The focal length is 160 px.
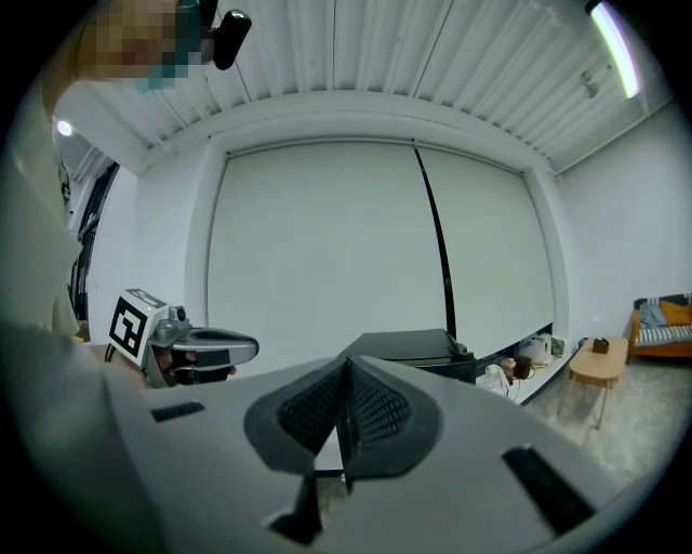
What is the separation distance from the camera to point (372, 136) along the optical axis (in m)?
1.207

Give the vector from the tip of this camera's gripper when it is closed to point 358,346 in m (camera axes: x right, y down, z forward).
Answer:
(0.041, 0.208, 0.472)

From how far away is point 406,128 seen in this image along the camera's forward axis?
1.123 m

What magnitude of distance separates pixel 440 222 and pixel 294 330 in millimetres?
1342

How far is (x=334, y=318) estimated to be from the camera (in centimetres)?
103.8

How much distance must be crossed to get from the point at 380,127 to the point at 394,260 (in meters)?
1.192

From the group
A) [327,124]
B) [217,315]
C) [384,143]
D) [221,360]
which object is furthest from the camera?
[384,143]

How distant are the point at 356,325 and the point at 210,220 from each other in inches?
54.93

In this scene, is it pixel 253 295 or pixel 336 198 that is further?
pixel 336 198

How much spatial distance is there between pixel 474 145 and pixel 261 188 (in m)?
2.136

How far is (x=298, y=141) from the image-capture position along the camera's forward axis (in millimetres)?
1161

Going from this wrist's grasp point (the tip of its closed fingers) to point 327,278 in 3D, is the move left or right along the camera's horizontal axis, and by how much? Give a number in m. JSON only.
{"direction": "left", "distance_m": 0.139}

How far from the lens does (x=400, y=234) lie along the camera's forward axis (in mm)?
1145

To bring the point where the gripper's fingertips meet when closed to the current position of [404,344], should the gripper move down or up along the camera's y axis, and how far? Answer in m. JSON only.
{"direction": "down", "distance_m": 0.189}

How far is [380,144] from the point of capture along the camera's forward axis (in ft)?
4.090

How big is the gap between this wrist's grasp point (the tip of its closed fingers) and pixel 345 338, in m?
0.985

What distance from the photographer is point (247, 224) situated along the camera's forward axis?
1070 mm

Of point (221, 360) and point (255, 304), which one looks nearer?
point (221, 360)

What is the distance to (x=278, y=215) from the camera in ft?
3.589

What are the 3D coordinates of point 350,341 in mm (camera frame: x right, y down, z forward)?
(10, 425, 1027)

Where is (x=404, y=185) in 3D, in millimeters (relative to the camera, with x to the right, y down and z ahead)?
(455, -745, 1203)

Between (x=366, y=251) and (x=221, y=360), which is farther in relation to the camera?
(x=366, y=251)

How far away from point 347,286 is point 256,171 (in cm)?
122.0

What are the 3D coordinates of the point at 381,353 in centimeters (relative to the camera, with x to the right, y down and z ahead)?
(10.0, 24.1, 48.1)

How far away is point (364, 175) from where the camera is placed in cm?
118.6

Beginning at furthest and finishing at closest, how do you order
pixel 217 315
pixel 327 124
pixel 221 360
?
pixel 327 124 → pixel 217 315 → pixel 221 360

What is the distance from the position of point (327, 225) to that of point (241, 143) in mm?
1168
